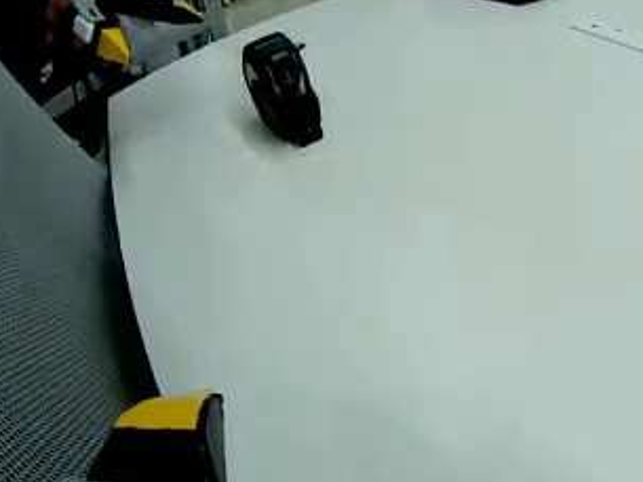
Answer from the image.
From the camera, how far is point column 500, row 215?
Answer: 27.5 centimeters
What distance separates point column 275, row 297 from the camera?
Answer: 28.0 centimeters
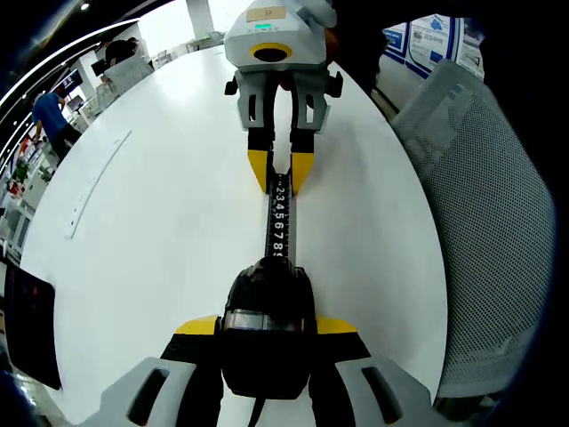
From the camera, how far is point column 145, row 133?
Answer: 31.4 centimeters
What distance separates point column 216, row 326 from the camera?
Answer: 8.8 centimeters
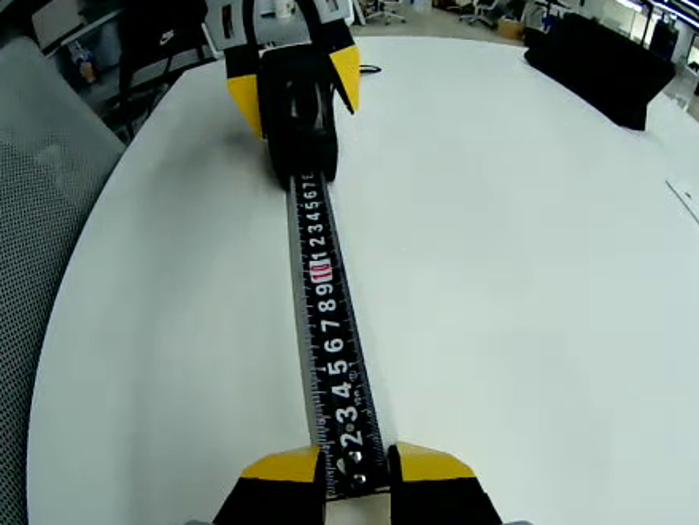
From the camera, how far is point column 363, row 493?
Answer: 10.0 centimeters
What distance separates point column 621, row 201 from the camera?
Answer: 21.5 centimeters
